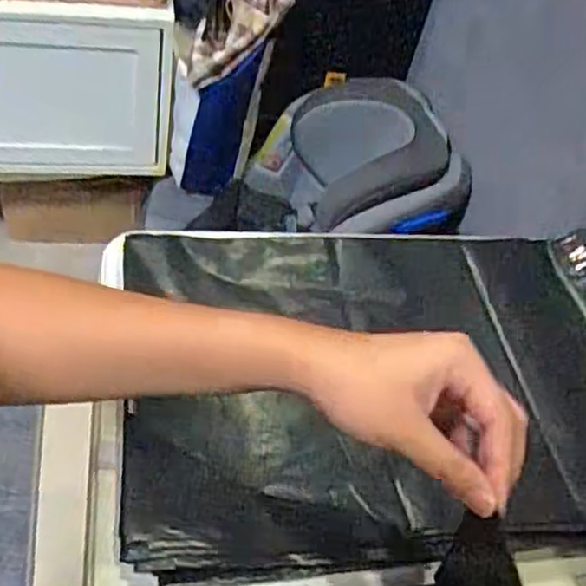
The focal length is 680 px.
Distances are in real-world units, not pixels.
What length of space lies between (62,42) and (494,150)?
0.788m

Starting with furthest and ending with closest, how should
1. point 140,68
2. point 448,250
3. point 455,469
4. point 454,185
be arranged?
1. point 140,68
2. point 454,185
3. point 448,250
4. point 455,469

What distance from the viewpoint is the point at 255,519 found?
1.545 feet

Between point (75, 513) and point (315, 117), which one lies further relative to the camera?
point (315, 117)

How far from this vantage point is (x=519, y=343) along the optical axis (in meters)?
0.671

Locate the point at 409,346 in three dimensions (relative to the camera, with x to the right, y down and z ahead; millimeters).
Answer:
(65, 30, 392)

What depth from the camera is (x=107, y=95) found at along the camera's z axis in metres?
1.288

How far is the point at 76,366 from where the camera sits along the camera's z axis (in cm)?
40.5

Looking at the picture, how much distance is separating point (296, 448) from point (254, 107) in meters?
0.891

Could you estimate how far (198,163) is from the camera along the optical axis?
1.425 metres

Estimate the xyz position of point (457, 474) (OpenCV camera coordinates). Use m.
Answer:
(0.087, 0.097, 0.373)

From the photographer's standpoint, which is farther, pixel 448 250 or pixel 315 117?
pixel 315 117

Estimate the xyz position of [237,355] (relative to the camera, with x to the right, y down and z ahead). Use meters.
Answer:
(-0.033, 0.037, 0.404)

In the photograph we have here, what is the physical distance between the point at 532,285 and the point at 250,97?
718 mm

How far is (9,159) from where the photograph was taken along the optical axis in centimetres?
134.1

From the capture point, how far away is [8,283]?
411 millimetres

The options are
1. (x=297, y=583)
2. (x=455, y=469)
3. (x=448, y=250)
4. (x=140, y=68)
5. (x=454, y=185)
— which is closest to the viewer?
(x=455, y=469)

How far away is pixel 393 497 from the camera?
0.502 m

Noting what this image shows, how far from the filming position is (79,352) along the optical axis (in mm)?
403

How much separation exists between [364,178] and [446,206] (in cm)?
22.0

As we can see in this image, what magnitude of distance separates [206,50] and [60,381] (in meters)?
0.956

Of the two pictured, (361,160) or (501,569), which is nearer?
(501,569)

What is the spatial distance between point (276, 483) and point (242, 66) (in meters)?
0.853
